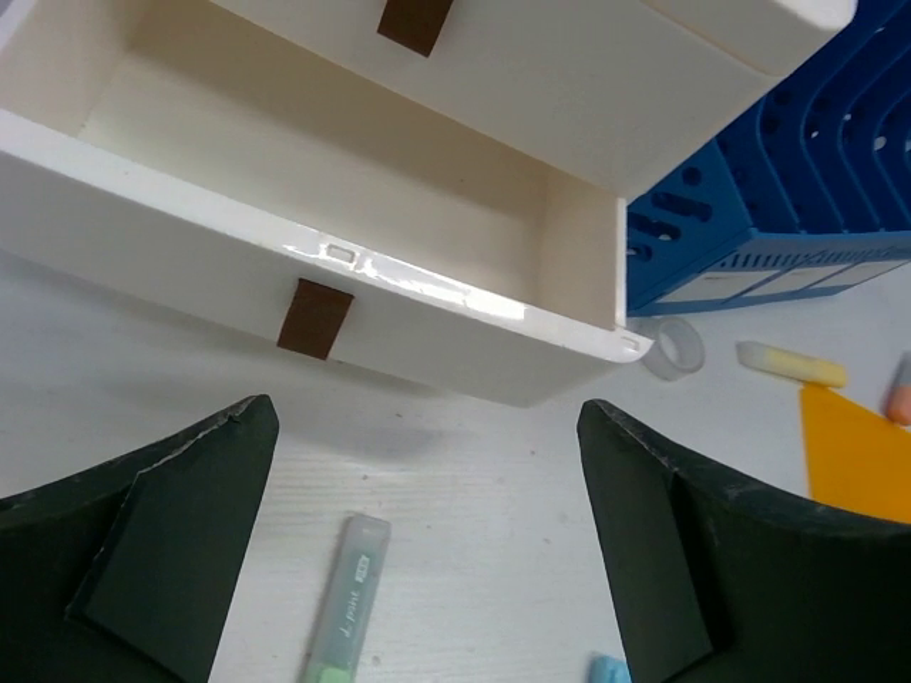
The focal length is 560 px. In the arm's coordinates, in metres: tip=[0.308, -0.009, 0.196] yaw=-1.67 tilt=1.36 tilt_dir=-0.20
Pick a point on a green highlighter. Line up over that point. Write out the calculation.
Green highlighter: at (333, 658)
Going straight down, the gripper lands at: (290, 512)
Error right in the image ≈ 0.026 m
Error up in the image ≈ -0.068 m
Image right, in the arm's axes = (cos(yaw), sin(yaw)) = (cos(-1.67), sin(-1.67)) = (-0.099, -0.995)
Image up, in the arm's axes = (-sin(yaw), cos(yaw)) = (0.995, -0.099)
Move = error right × image right + error up × image up = 0.026 × (-0.099, -0.995) + (-0.068) × (0.995, -0.099) = (-0.070, -0.019) m
Target = tip + move = (0.308, -0.009) + (-0.070, -0.019) = (0.238, -0.028) m
Distance to move = √((-0.070)² + (-0.019)²) = 0.073 m
Lined up already (within 0.02 m)? 0.073 ≥ 0.02, so no
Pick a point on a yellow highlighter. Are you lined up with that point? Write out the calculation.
Yellow highlighter: at (760, 356)
Going straight down, the gripper lands at: (290, 512)
Error right in the image ≈ 0.381 m
Error up in the image ≈ 0.156 m
Image right, in the arm's axes = (cos(yaw), sin(yaw)) = (cos(-1.67), sin(-1.67)) = (-0.099, -0.995)
Image up, in the arm's axes = (-sin(yaw), cos(yaw)) = (0.995, -0.099)
Move = error right × image right + error up × image up = 0.381 × (-0.099, -0.995) + 0.156 × (0.995, -0.099) = (0.118, -0.395) m
Target = tip + move = (0.308, -0.009) + (0.118, -0.395) = (0.426, -0.404) m
Distance to move = √(0.118² + (-0.395)²) = 0.412 m
Lined up (within 0.02 m)? 0.412 ≥ 0.02, so no
